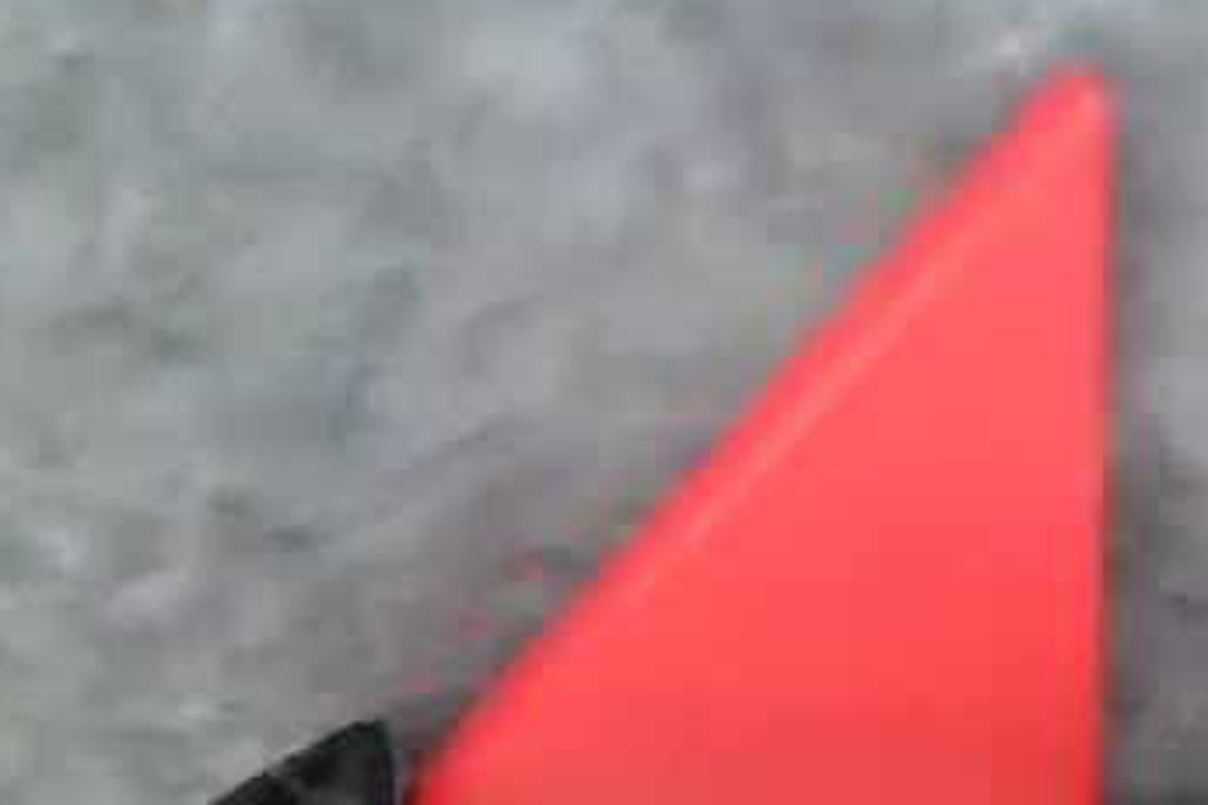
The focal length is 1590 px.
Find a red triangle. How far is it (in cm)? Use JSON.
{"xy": [779, 789], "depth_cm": 12.4}
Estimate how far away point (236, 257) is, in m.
0.115
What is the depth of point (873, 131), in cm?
10.5
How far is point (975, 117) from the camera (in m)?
0.104
